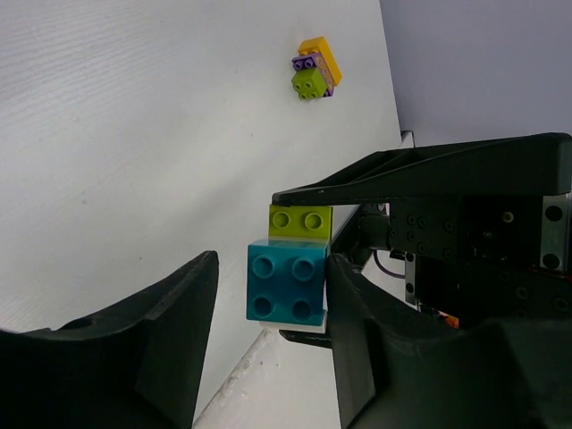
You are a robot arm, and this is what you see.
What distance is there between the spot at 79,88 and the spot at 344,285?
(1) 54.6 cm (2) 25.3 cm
(2) 25.3 cm

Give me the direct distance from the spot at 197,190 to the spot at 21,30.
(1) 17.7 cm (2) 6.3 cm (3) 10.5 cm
(1) 17.7 cm

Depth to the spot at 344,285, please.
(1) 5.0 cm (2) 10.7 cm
(2) 10.7 cm

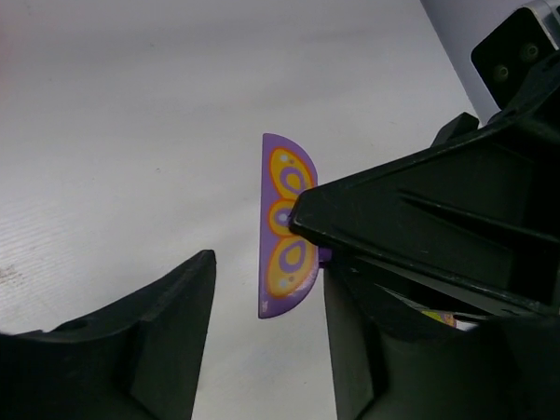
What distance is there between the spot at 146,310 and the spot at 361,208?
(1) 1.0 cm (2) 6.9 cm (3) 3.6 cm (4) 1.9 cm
(2) 6.9 cm

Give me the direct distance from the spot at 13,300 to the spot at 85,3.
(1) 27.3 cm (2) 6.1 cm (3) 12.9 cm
(1) 27.3 cm

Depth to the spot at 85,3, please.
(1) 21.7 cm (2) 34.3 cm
(2) 34.3 cm

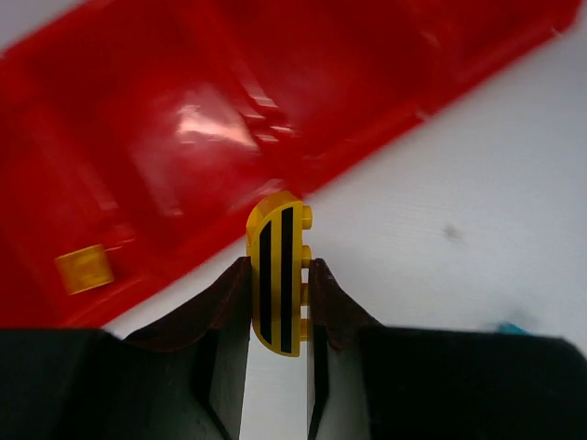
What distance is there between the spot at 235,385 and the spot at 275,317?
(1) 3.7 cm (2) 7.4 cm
(1) 3.7 cm

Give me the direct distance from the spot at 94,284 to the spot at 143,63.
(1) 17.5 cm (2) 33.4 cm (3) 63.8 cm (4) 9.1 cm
(1) 17.5 cm

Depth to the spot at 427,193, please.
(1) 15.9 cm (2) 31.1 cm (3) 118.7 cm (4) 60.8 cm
(2) 31.1 cm

